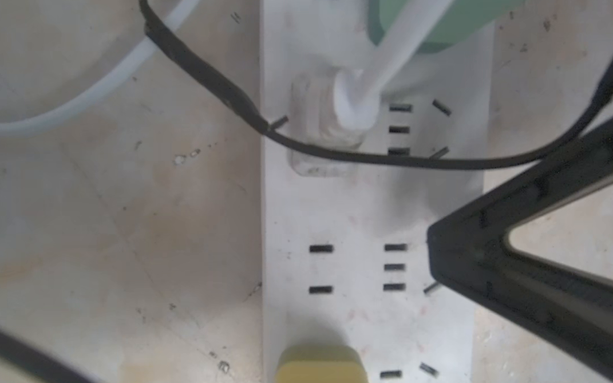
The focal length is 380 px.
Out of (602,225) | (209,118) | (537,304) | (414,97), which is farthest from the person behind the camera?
(602,225)

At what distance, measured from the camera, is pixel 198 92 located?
0.136 m

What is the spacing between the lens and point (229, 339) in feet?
0.479

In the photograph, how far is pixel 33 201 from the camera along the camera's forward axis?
13.2cm

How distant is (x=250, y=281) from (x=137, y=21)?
0.305ft

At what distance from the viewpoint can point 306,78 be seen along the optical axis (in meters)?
0.108

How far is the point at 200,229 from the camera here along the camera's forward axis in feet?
0.461

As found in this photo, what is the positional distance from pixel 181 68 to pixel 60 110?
42 millimetres

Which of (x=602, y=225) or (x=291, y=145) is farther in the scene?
(x=602, y=225)

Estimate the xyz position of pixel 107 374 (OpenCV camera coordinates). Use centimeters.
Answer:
(-7.5, 6.5, 14.1)

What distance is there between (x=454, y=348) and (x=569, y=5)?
0.129 metres

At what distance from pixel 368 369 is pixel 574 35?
0.465 ft

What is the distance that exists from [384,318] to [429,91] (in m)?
0.066

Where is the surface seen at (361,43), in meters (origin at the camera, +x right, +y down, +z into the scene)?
(0.016, -0.039, 0.113)

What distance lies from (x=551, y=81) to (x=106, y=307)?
0.616 ft

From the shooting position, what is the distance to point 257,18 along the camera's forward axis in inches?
5.33

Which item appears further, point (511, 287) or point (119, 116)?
point (119, 116)

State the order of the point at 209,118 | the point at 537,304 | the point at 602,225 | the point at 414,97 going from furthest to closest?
the point at 602,225, the point at 209,118, the point at 414,97, the point at 537,304

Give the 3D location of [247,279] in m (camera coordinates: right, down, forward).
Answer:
(-0.022, 0.032, 0.145)

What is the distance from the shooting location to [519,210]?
3.33 inches

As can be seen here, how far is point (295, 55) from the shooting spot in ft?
0.362

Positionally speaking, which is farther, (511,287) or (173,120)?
(173,120)

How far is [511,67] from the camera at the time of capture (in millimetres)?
150
